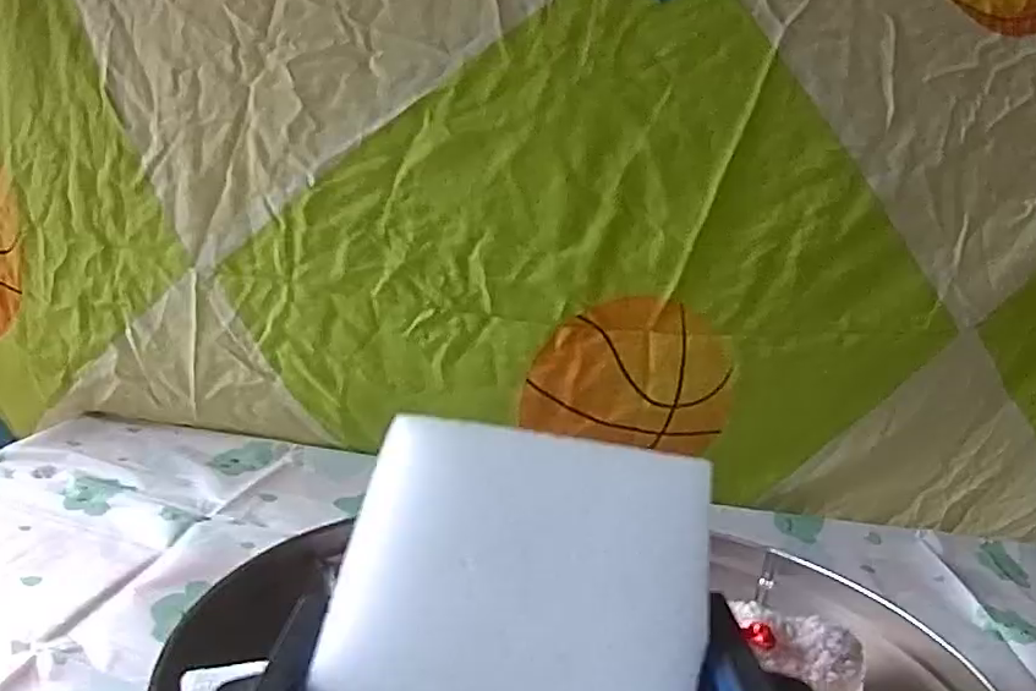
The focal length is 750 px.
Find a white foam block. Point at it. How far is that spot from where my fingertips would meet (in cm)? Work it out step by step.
Where the fingertips would meet: at (509, 616), depth ≈ 13.1 cm
White foam block: at (509, 647), depth ≈ 9.8 cm
Ahead = object depth - fingertip depth = 9.8 - 13.1 = -3.3 cm
Right of the fingertips ≈ 0.0 cm
Down from the fingertips ≈ -0.4 cm
Total distance = sqrt(ahead^2 + right^2 + down^2) = sqrt((-3.3)^2 + 0.0^2 + (-0.4)^2) = 3.3 cm
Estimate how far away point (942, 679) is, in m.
0.227
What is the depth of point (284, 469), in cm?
52.2
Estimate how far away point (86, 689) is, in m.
0.250
